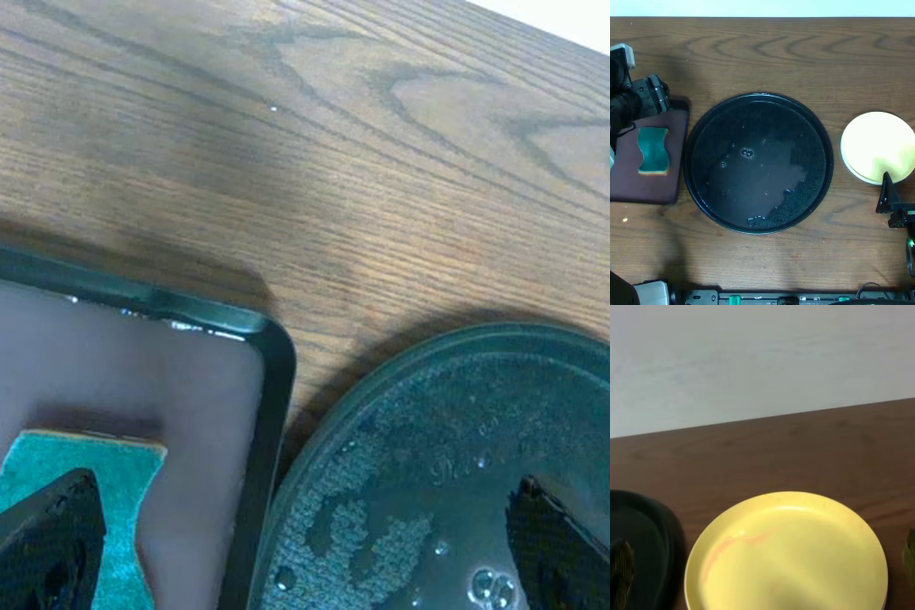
<question>The gripper needs to line up with the black tray at column 268, row 407; what side-to-side move does that take? [m]</question>
<answer>0.020 to the left</answer>
<question>Would you say the sponge at column 126, row 466 is left or right of the gripper?</question>
<answer>left</answer>
<question>What's the camera's distance to the black tray at column 268, row 407? [m] Leave out the unit.</question>
<answer>0.297</answer>
<question>Along the approach direction, how far is the sponge at column 126, row 466 past the fingertips? [m] Leave out the unit.</question>
<answer>0.125</answer>
